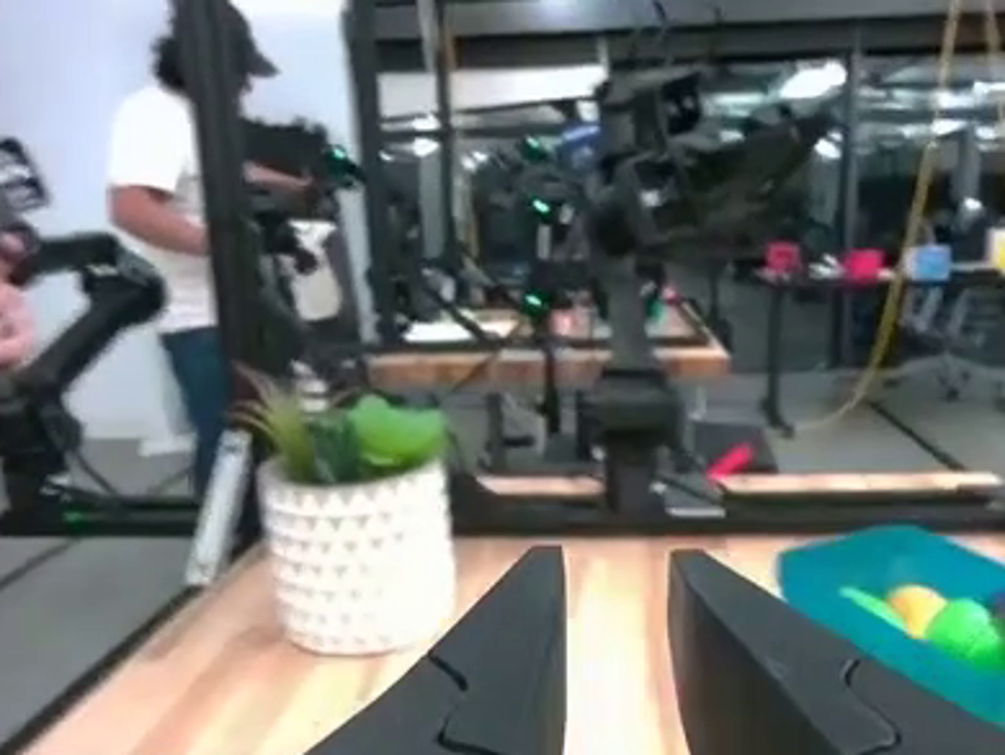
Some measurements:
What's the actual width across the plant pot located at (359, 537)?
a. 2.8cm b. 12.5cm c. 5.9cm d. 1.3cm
b. 12.5cm
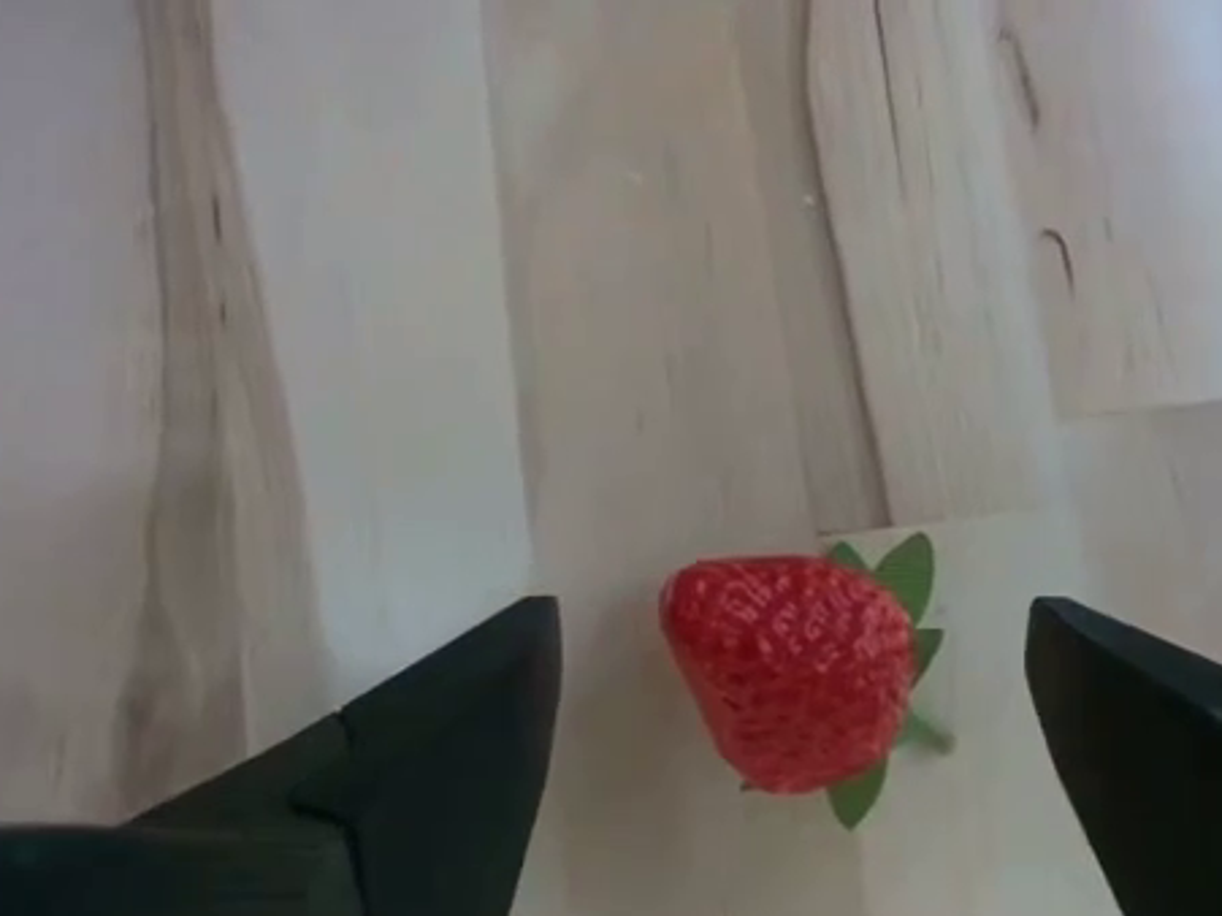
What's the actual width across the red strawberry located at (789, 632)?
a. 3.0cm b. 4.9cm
a. 3.0cm
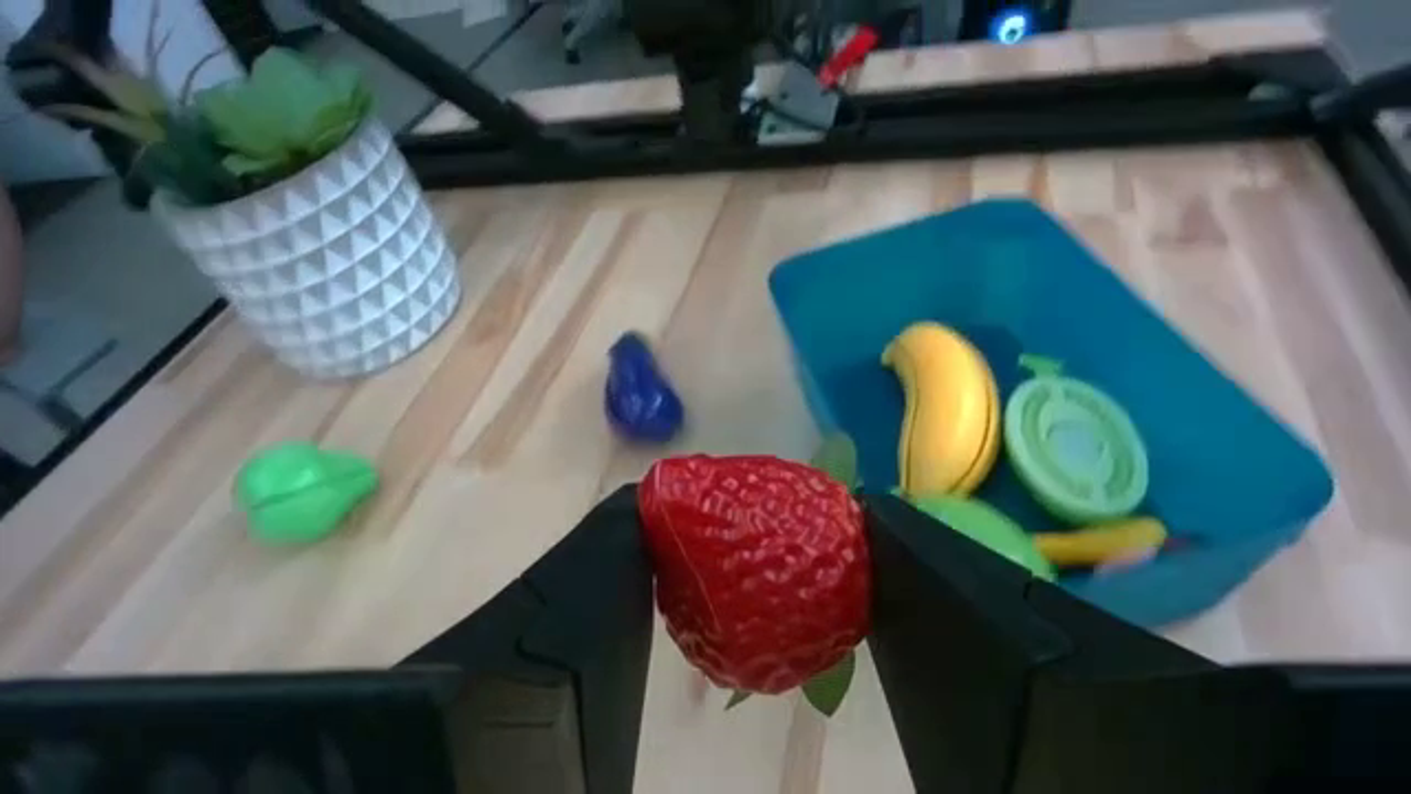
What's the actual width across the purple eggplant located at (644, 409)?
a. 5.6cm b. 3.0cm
b. 3.0cm
